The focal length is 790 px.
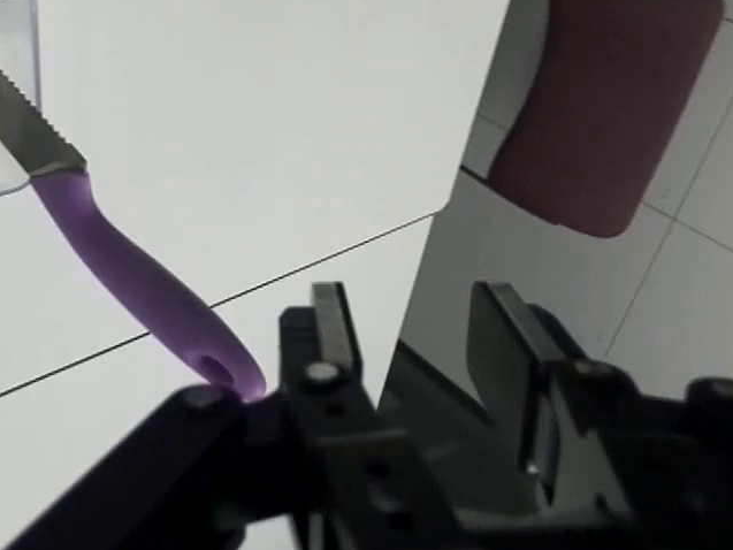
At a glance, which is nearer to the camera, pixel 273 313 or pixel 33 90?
pixel 33 90

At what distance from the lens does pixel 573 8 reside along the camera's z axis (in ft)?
4.396

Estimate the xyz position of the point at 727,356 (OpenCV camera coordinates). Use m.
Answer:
(0.732, 0.164, 1.741)

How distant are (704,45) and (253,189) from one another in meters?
0.868

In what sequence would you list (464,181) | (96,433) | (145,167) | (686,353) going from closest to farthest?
(145,167), (96,433), (686,353), (464,181)

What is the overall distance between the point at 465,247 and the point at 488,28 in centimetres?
129.1

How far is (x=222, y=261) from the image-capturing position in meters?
0.744

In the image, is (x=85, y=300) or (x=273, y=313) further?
(x=273, y=313)

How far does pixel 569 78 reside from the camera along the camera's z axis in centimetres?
142.1

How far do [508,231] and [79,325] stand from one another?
149.2cm

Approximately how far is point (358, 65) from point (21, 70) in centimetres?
33.6

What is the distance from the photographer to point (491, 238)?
205.7 centimetres

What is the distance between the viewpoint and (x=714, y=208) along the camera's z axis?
1640 millimetres

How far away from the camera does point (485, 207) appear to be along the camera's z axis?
2.028 meters

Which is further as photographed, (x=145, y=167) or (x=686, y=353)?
(x=686, y=353)

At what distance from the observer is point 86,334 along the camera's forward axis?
0.662 meters

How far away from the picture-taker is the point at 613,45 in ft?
4.344

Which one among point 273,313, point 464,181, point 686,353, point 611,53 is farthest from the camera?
point 464,181

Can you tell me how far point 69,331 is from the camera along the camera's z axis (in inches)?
25.42

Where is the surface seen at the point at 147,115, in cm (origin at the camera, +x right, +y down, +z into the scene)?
(-16.8, -12.2, 58.3)

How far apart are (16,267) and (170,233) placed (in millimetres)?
143

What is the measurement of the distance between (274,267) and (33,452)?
11.57 inches

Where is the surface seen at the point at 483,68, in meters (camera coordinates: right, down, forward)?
(0.128, -0.231, 0.892)
